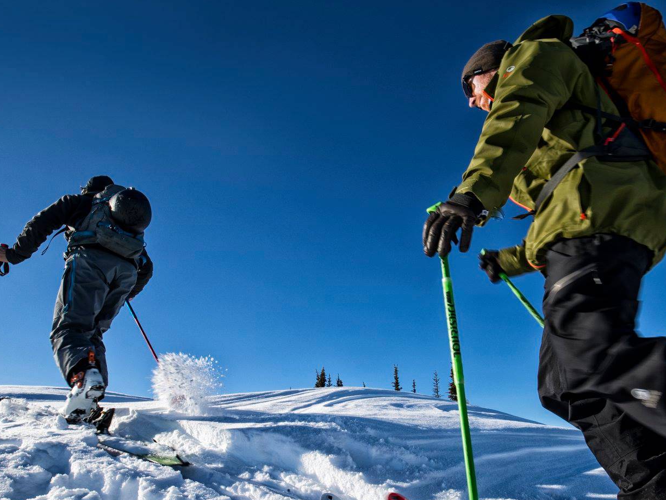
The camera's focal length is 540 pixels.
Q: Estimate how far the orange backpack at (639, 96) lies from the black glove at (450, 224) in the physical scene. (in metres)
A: I'd say 0.578m.
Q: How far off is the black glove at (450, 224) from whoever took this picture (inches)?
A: About 46.6in.
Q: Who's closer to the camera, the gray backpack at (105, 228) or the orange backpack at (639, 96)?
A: It looks like the orange backpack is nearer.
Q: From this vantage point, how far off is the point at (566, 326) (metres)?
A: The depth is 1.159m.
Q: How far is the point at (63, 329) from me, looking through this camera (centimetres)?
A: Around 277.0cm.
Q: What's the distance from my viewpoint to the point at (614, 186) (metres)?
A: Maybe 1.203m.
